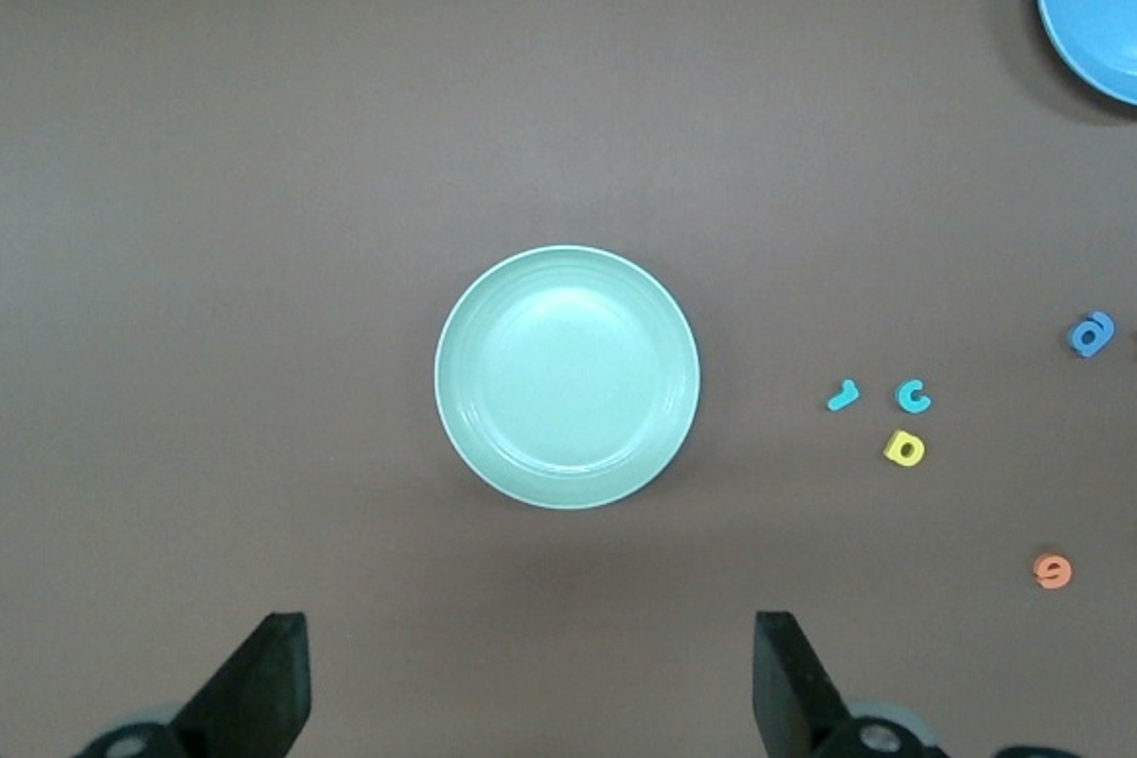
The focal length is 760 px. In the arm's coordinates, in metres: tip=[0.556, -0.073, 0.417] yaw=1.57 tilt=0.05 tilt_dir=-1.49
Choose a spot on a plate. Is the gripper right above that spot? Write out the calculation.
Plate: at (568, 373)
Where the gripper would land: (593, 374)
Error right in the picture ≈ -0.020 m
Error up in the picture ≈ 0.002 m
Picture right, in the arm's axes = (cos(yaw), sin(yaw)) = (cos(1.57), sin(1.57)) = (0.001, 1.000)
Picture up, in the arm's axes = (-sin(yaw), cos(yaw)) = (-1.000, 0.001)
Move = error right * picture right + error up * picture up = -0.020 * (0.001, 1.000) + 0.002 * (-1.000, 0.001) = (-0.002, -0.020) m
Goal = tip + move = (0.556, -0.073) + (-0.002, -0.020) = (0.554, -0.093) m
Distance to move = sqrt((-0.002)^2 + (-0.020)^2) = 0.02010 m
Lined up (within 0.02 m)? 0.02010 >= 0.02, so no
